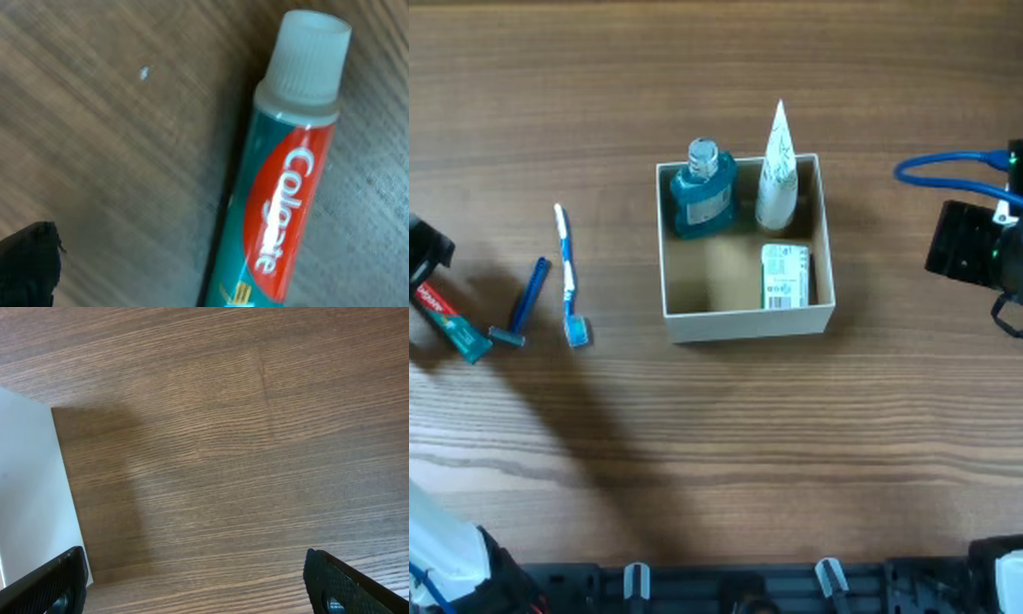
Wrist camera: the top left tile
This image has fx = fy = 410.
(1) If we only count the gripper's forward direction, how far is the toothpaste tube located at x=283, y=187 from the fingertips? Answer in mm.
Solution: Around 12 mm forward.
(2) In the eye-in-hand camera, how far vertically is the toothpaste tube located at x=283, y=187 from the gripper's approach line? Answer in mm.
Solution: 7 mm up relative to the gripper axis.
